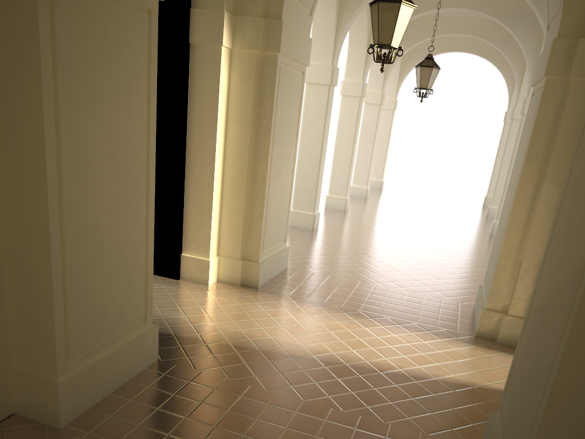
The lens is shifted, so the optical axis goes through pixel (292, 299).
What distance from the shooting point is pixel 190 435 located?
174 inches

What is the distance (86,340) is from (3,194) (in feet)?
4.57

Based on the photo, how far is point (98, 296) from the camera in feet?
14.8

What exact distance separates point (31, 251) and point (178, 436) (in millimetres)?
1953

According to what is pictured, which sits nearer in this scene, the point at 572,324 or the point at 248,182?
the point at 572,324

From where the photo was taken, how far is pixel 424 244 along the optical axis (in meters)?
13.2

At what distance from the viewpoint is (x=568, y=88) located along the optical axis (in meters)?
6.24

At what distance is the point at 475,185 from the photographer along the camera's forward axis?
104ft

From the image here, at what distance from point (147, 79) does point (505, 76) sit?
20.5 m

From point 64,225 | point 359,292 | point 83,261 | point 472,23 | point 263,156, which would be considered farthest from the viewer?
point 472,23

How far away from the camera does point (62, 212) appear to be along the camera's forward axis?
388 cm

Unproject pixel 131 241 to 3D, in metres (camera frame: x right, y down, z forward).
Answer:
(-1.54, -0.55, 4.80)

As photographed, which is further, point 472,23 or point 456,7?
point 472,23

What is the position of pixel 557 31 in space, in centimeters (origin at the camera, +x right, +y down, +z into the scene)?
(328, -332, 620)

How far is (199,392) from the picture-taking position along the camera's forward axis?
5118 millimetres

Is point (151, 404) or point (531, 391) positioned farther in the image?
point (151, 404)

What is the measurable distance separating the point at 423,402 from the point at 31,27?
4.79 meters

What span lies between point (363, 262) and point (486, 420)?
592 centimetres

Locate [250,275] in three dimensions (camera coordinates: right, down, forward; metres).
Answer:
(-0.70, -0.39, 8.35)

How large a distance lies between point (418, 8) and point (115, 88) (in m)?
13.2

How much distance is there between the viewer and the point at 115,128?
4239mm

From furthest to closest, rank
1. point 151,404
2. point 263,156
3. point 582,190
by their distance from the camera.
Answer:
point 263,156 → point 151,404 → point 582,190

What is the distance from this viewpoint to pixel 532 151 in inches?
258
